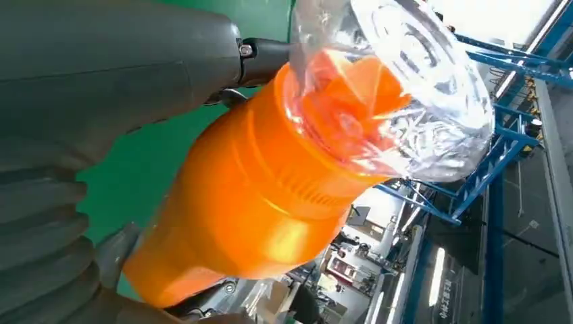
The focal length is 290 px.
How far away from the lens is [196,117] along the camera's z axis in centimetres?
51.3
